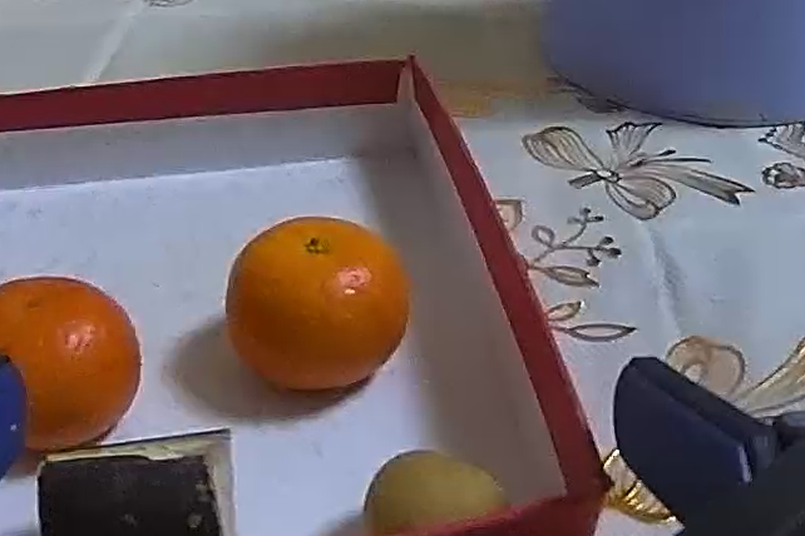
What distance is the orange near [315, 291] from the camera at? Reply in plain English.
Depth: 20.9 cm.
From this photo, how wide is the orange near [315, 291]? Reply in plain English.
It's about 4.3 cm across.
